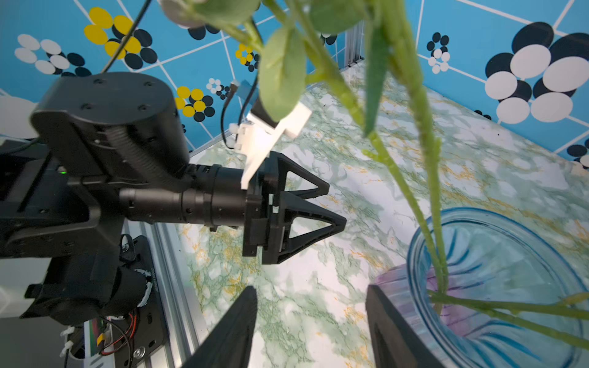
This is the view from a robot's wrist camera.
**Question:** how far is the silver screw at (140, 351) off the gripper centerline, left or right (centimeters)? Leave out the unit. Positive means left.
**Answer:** 24.6

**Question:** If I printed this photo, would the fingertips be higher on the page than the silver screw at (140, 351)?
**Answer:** yes

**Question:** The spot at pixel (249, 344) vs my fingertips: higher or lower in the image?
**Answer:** lower

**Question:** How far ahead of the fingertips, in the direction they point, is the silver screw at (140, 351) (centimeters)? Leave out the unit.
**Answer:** 10.0

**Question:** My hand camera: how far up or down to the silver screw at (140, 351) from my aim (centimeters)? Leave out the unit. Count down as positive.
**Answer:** 25.7

